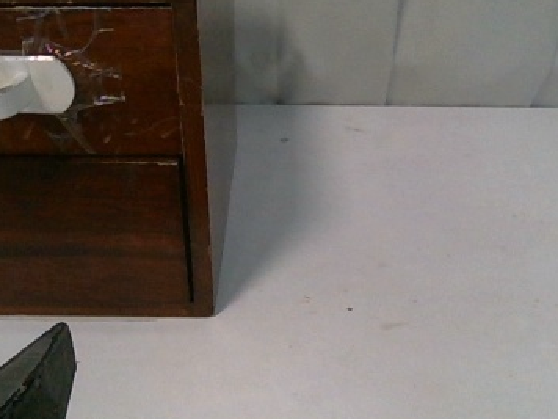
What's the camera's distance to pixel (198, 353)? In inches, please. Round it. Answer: 15 in
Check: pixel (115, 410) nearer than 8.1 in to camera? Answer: no
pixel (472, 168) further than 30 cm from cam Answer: yes
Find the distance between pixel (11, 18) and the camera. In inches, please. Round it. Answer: 12 in
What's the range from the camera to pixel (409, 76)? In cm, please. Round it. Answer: 66 cm
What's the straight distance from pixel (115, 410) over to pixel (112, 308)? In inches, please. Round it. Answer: 3 in
